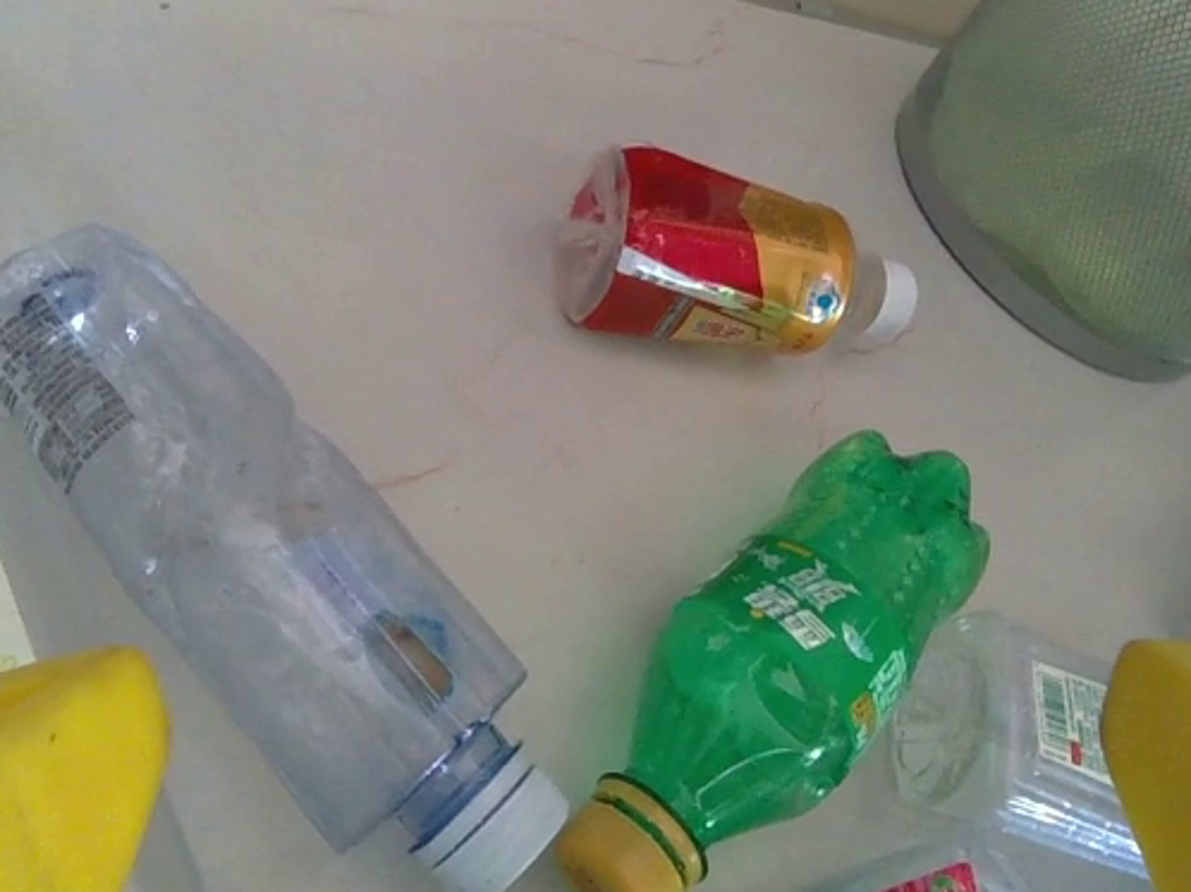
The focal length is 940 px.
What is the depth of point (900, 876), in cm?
22.1
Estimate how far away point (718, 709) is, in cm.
22.7
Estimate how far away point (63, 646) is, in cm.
17.3
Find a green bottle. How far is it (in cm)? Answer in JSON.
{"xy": [783, 661], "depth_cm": 23.0}
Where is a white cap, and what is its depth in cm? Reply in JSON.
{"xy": [510, 821], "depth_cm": 20.0}
